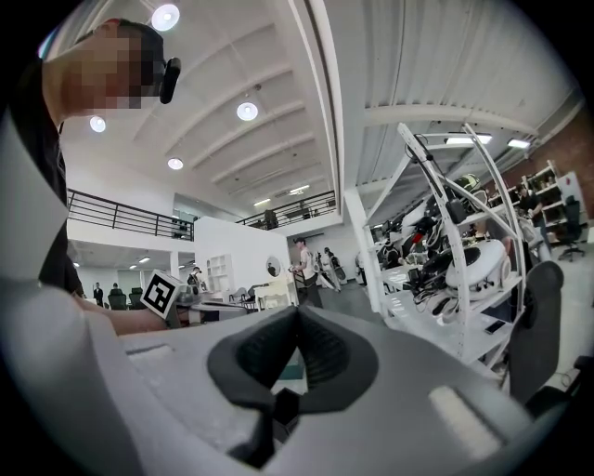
[request] Could you work out the distance between the surface at <301, 174> and the surface at <240, 233>?
[reply] Just about 15.5 ft.
[request] Give me the range from the camera to the surface at <240, 233>.
[reply] Somewhere near 14.6 ft.
[request] Which is more close to camera, the surface at <383, 153> or the surface at <249, 119>?
[reply] The surface at <383, 153> is in front.
